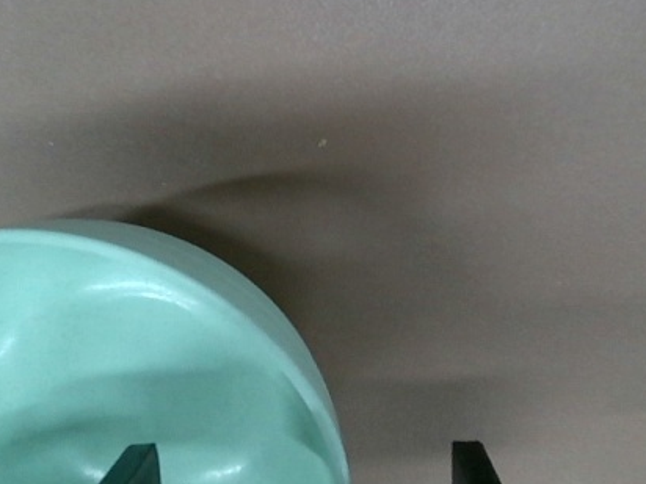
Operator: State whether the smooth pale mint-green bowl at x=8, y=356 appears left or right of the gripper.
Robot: Left
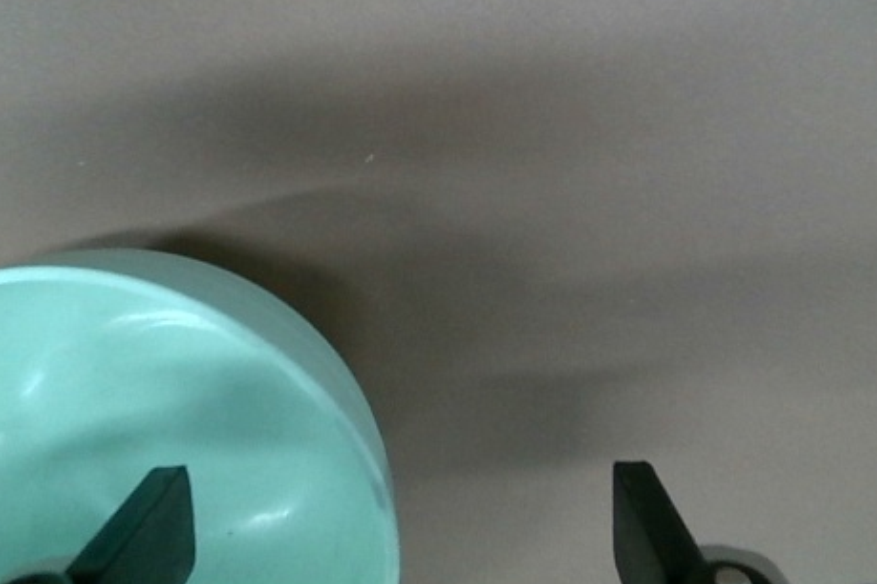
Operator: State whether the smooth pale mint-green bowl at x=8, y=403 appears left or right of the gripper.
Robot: Left
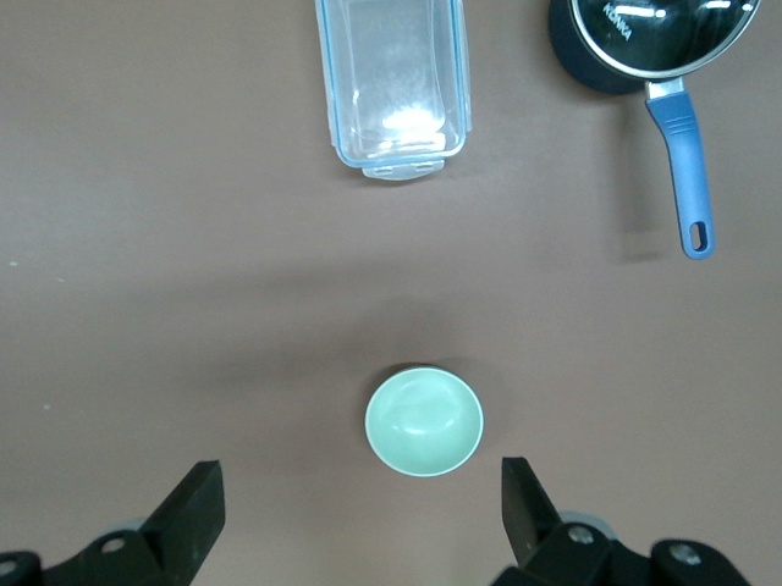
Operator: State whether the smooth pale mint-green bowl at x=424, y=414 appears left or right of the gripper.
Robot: Right
